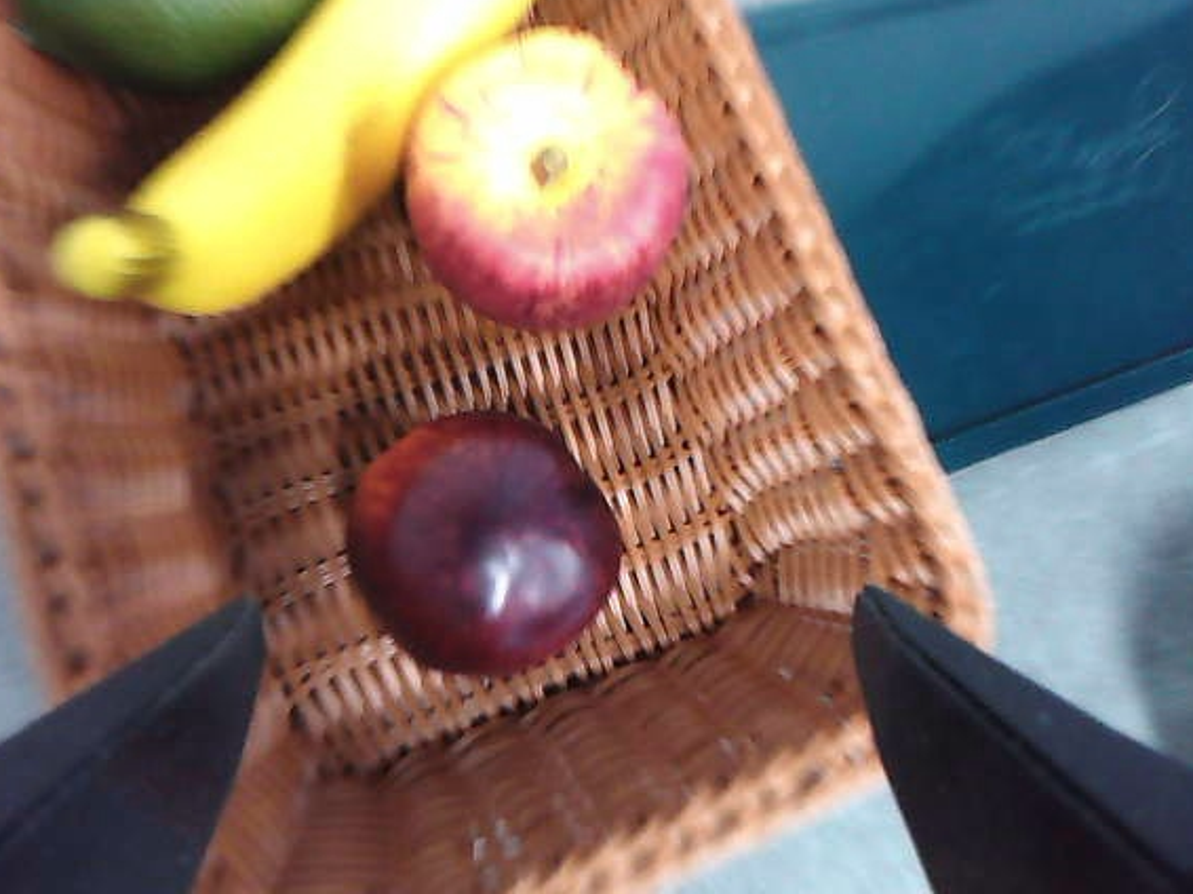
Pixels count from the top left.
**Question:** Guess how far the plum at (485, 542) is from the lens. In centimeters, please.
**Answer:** 19.9 cm.

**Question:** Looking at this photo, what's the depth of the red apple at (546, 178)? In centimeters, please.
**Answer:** 22.0 cm.

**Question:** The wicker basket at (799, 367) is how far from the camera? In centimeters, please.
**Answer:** 24.5 cm.

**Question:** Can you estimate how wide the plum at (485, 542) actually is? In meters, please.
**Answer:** 0.055 m.

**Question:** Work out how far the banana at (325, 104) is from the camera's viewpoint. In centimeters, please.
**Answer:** 23.3 cm.

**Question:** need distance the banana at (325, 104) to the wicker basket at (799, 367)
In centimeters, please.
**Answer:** 13.5 cm.

